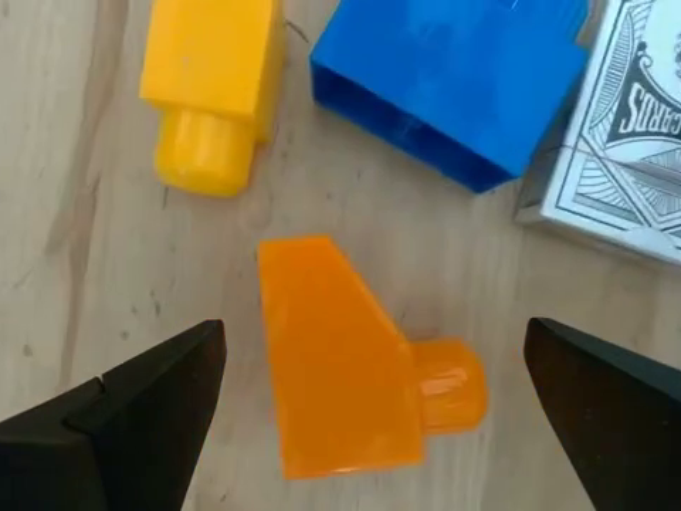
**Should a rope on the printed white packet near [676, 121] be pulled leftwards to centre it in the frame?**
yes

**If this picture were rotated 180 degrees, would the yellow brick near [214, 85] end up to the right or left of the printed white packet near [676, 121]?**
right

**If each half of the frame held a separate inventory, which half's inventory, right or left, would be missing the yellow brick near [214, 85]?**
right

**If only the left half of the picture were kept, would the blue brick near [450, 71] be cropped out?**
yes

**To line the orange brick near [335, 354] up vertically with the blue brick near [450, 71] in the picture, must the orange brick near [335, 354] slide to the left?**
no

